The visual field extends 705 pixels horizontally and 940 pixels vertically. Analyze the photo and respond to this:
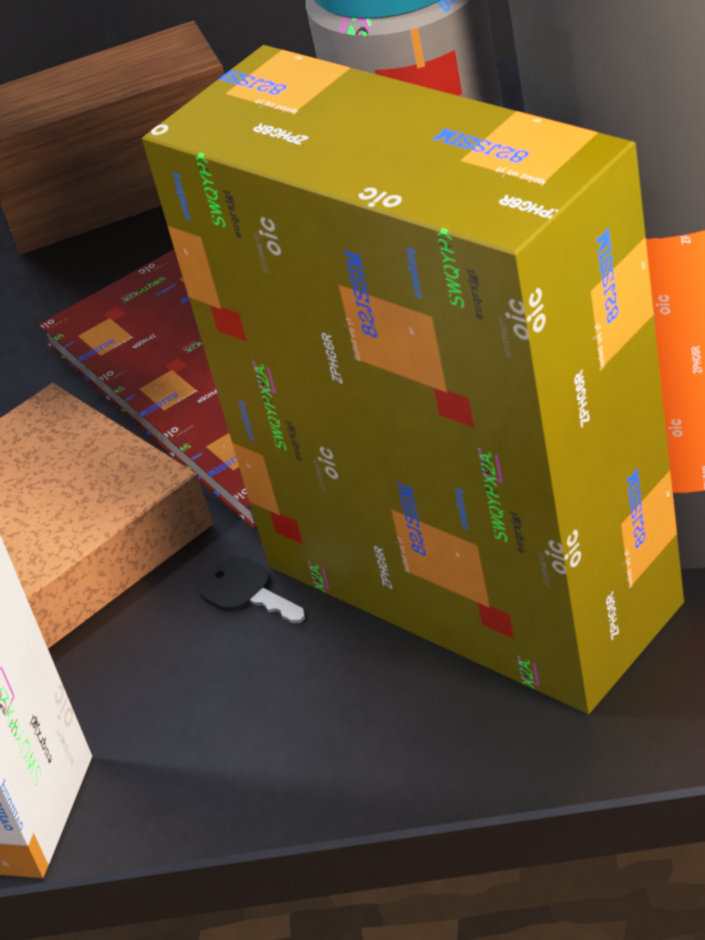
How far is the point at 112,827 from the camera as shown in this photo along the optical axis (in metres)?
0.717

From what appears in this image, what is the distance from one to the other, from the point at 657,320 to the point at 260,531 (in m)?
0.192

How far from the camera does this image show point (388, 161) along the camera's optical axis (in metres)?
0.630

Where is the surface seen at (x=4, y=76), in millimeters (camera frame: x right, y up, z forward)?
(-252, 284, 1439)

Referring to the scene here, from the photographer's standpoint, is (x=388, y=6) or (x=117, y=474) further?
(x=388, y=6)

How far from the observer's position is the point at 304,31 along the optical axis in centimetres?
142.4

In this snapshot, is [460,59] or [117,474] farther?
[460,59]

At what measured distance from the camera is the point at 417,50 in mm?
885

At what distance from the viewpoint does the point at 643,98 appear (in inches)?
24.55

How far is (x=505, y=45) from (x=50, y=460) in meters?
0.717

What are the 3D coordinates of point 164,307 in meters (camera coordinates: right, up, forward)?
(-0.088, 0.076, 0.929)

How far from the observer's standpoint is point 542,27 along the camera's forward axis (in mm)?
625

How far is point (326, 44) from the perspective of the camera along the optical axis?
2.954 ft

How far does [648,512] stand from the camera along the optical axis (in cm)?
70.0

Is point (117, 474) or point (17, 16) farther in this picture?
point (17, 16)

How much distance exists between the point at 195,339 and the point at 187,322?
14 mm
